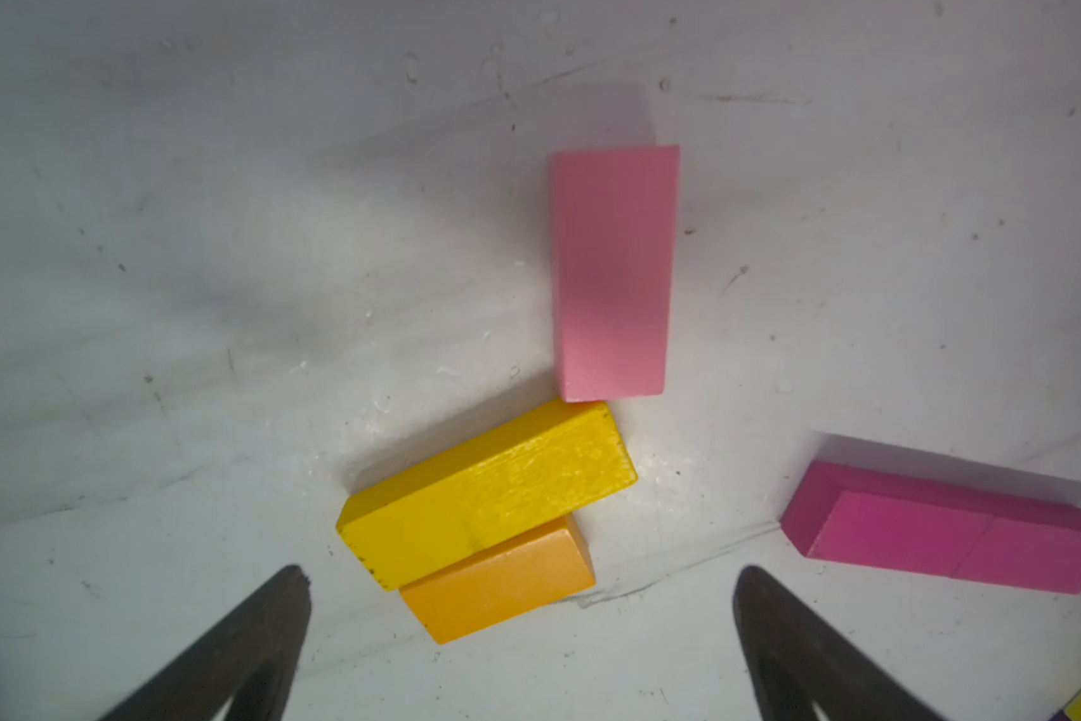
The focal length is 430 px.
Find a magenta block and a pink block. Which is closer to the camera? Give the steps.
Magenta block: pixel (860, 516), depth ≈ 14.0 cm
Pink block: pixel (610, 188), depth ≈ 9.8 cm
Depths: 9.8 < 14.0
Closer: pink block
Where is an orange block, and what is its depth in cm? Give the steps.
Location: (534, 569)
Edge pixels: (419, 618), (586, 547)
Size in the image = √((586 - 419)² + (618 - 547)²) = 181 px
True size ≈ 6.2 cm
Depth = focal length · true size / size in the image = 430 · 6.2 / 181 = 14.7 cm
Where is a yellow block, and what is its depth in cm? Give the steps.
Location: (551, 461)
Edge pixels: (355, 552), (617, 431)
Size in the image = √((617 - 355)² + (552 - 431)²) = 289 px
True size ≈ 8.8 cm
Depth = focal length · true size / size in the image = 430 · 8.8 / 289 = 13.1 cm
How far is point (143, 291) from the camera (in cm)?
11.4
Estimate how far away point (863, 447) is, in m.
0.147
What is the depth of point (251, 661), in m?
0.076
